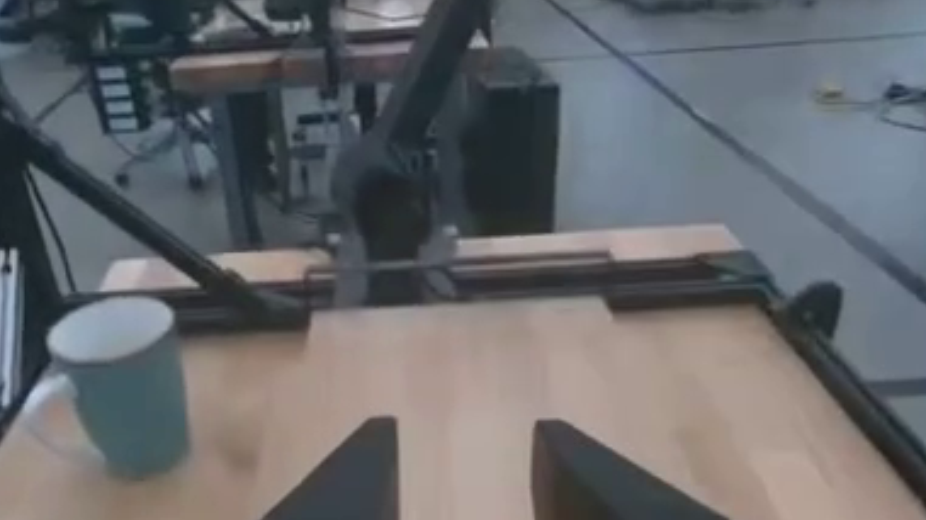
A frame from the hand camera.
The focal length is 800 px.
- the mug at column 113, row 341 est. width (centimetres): 10.3
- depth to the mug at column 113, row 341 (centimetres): 57.0
